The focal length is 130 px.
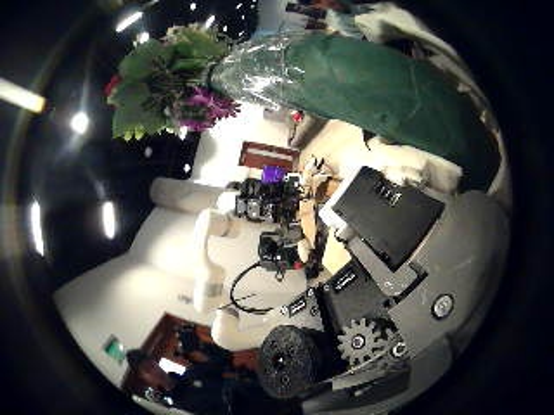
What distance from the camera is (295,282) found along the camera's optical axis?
214.0 cm

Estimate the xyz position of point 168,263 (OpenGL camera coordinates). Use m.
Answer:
(-1.823, -1.040, -1.778)

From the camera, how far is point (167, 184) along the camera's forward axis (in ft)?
8.611

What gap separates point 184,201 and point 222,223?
3.025 meters

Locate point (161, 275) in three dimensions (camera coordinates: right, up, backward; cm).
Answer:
(-182.2, -117.4, -154.6)

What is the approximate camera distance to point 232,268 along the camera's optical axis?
209.6cm

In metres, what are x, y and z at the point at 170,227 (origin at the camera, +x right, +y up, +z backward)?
(-2.250, -0.504, -2.397)

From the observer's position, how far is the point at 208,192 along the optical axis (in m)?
2.717

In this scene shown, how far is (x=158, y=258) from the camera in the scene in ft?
5.834

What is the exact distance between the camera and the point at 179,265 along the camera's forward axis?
182.9 centimetres

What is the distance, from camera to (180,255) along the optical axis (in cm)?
198.9

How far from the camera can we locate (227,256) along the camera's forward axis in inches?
88.79

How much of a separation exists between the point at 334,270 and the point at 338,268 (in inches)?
1.36

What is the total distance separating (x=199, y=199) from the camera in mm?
2700
